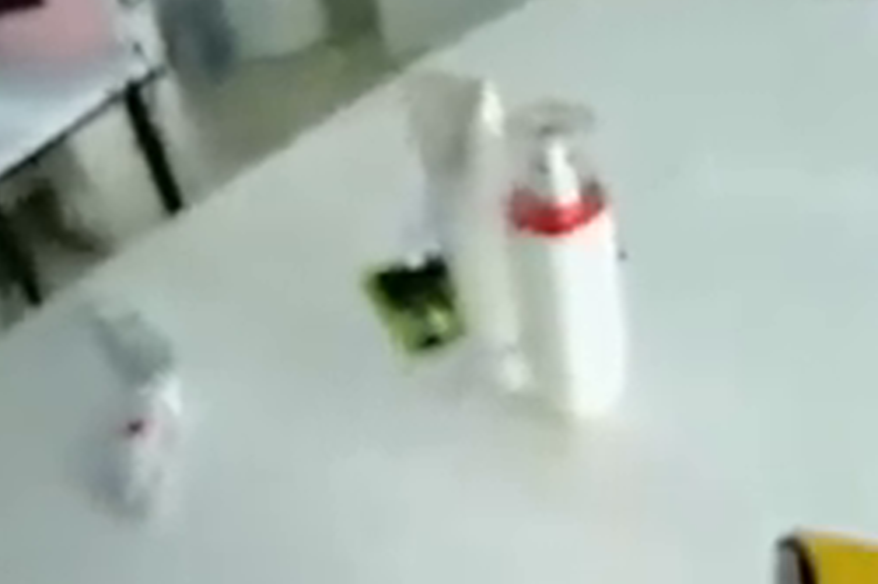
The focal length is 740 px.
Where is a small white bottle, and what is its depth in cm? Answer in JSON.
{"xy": [571, 319], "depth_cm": 33.3}
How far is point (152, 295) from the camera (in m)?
0.608
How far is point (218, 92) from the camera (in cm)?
399.5
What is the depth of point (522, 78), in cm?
83.5
